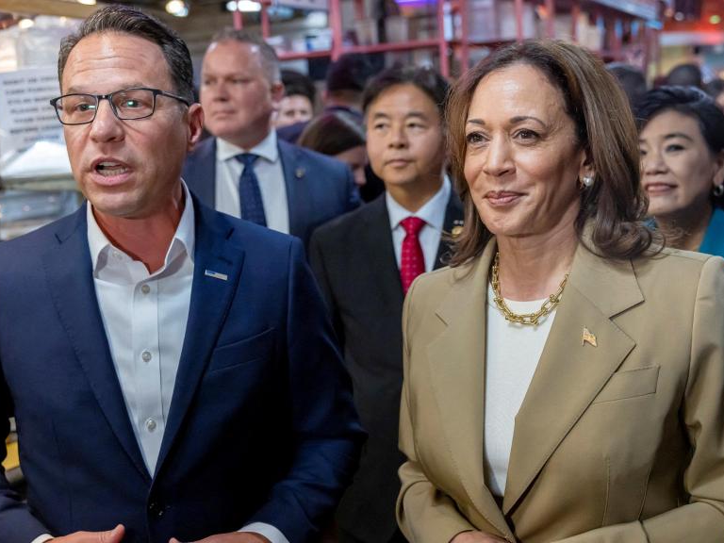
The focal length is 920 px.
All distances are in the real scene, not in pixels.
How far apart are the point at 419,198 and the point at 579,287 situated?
127 centimetres

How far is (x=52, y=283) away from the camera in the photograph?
1.78m

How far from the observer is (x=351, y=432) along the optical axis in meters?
1.99

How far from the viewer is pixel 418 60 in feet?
24.9

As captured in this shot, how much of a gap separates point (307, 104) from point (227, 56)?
2.17m

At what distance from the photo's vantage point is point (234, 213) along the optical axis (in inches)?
140

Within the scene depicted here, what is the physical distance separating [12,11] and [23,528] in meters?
1.71

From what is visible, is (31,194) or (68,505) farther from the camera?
(31,194)

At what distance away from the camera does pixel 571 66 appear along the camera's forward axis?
1839mm

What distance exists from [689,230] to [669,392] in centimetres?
133

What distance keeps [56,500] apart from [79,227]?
0.54 m

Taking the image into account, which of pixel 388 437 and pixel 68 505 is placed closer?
pixel 68 505

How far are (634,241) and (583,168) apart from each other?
186 millimetres

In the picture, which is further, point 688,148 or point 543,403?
point 688,148

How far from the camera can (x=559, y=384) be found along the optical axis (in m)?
1.77

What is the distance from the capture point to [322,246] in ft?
9.95

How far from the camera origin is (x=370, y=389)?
2.78 m

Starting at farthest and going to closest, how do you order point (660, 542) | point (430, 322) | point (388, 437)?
1. point (388, 437)
2. point (430, 322)
3. point (660, 542)

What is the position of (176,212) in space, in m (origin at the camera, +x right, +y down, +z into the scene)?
(-0.38, -0.12, 1.89)

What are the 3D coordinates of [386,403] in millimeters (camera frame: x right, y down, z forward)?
(75, 399, 2759)

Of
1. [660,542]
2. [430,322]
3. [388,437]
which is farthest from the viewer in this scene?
[388,437]

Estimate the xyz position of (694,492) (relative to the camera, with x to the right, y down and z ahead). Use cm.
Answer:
(62, 41, 171)

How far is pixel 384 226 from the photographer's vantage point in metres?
2.97
